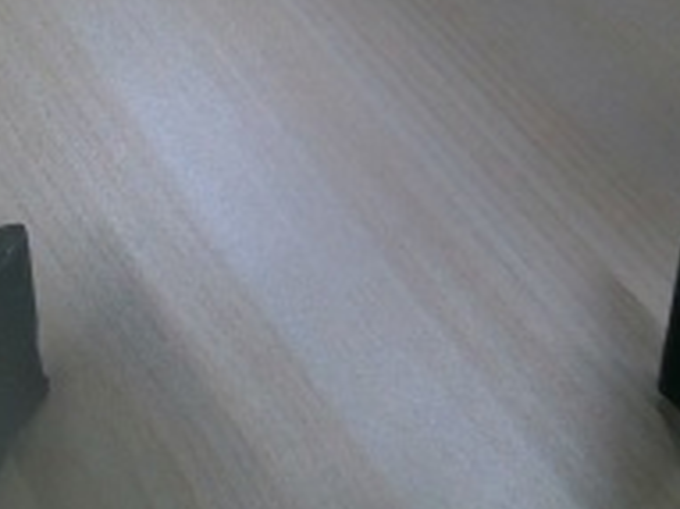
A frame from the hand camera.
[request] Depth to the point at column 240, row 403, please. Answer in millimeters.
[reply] 100mm
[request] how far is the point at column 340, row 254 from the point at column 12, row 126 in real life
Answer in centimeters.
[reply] 5.5cm
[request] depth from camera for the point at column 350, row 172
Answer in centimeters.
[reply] 11.7cm
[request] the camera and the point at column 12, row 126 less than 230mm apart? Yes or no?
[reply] Yes
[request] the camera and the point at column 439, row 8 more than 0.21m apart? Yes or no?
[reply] No
